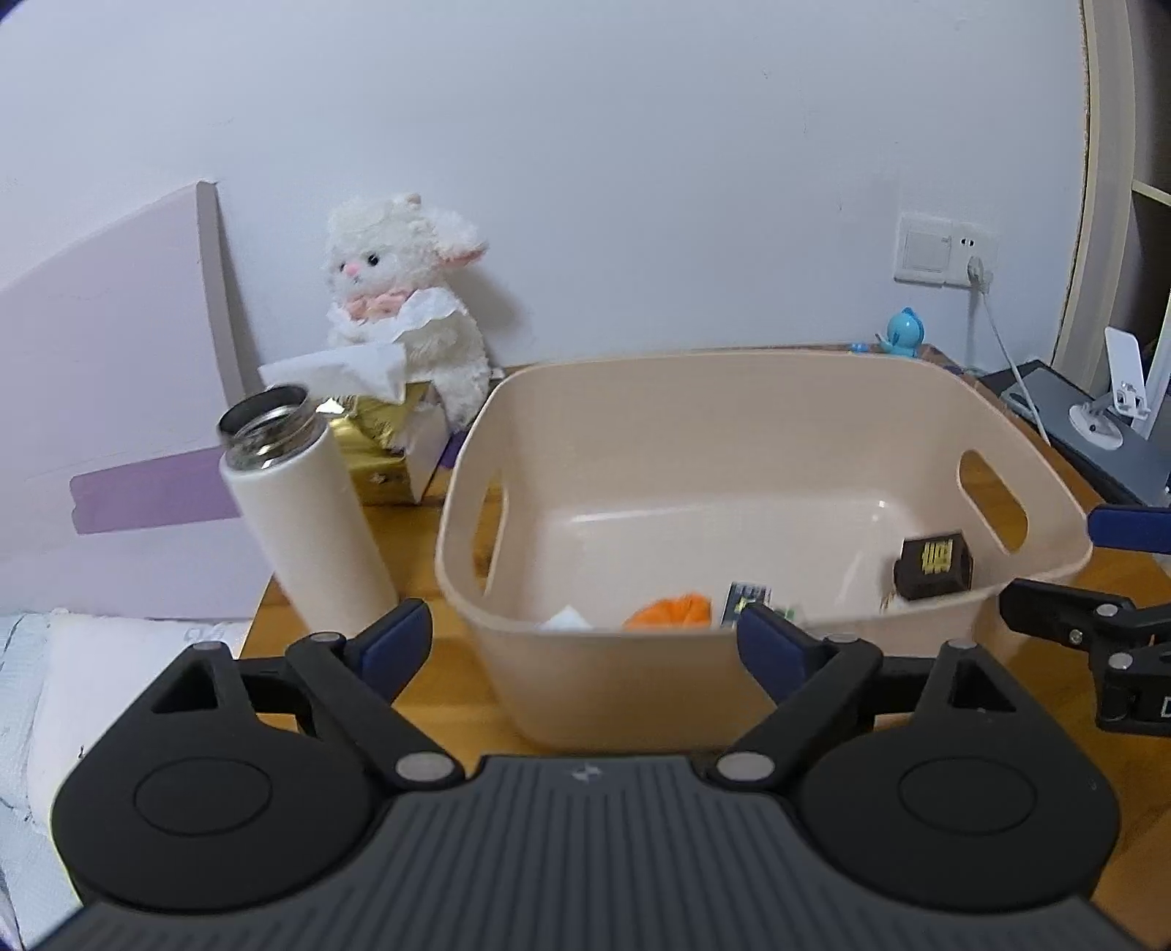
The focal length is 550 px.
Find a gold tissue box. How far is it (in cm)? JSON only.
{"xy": [396, 473], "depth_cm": 40.4}
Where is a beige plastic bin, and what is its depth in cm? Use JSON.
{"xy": [648, 480], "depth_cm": 37.9}
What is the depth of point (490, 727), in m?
0.266
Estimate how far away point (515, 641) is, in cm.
18.0
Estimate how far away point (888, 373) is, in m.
0.325
